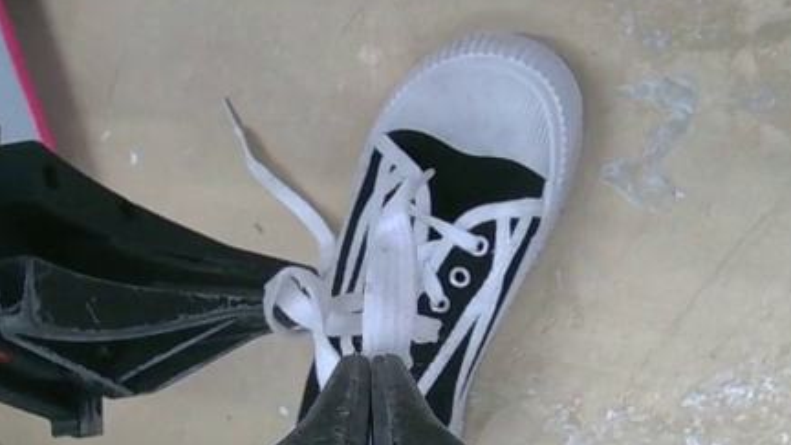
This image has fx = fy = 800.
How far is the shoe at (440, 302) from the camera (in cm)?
35.9
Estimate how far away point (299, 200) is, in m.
0.413
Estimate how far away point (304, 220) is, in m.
0.414
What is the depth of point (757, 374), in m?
0.356
